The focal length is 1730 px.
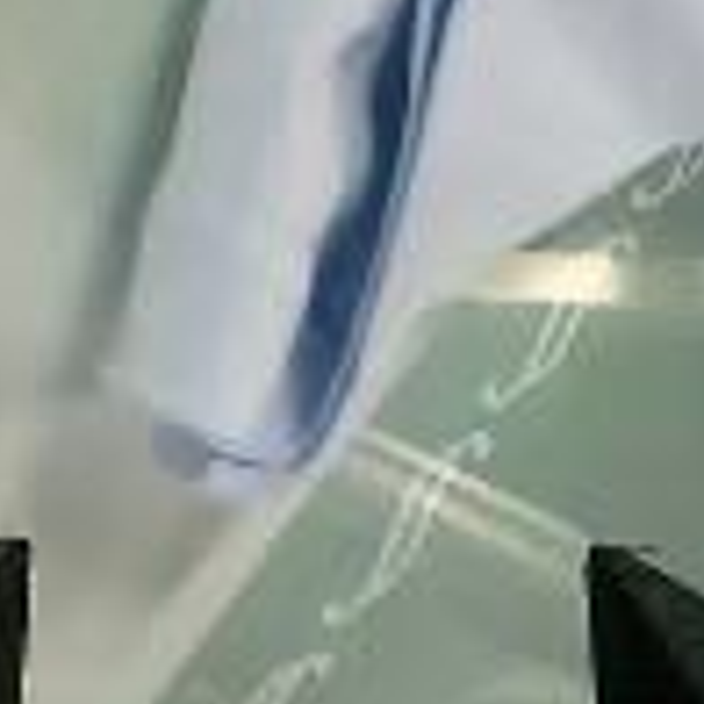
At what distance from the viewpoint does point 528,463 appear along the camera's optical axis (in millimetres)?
227

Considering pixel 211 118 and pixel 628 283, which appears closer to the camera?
pixel 211 118

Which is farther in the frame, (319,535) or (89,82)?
(319,535)

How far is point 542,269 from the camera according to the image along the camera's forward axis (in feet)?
0.703

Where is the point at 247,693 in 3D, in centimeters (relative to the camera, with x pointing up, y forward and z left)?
(-4.1, 20.6, 1.2)

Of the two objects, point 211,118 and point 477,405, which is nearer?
point 211,118

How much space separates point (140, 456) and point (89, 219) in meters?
0.029

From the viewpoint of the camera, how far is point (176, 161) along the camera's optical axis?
16.7 cm

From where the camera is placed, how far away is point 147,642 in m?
0.192

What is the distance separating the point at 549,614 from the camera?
9.54 inches

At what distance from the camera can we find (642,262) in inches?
8.97

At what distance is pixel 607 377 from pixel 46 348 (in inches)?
3.54

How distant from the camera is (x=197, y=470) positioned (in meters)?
0.186

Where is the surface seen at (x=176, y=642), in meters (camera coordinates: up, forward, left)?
(-0.033, 0.194, 0.020)

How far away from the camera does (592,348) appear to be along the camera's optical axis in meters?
0.227

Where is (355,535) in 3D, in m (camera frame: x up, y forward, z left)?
(-0.022, 0.209, 0.000)

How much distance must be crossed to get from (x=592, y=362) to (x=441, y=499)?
0.095 ft

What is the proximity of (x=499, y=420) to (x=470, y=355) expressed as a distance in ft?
0.041

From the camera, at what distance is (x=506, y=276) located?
0.210 meters
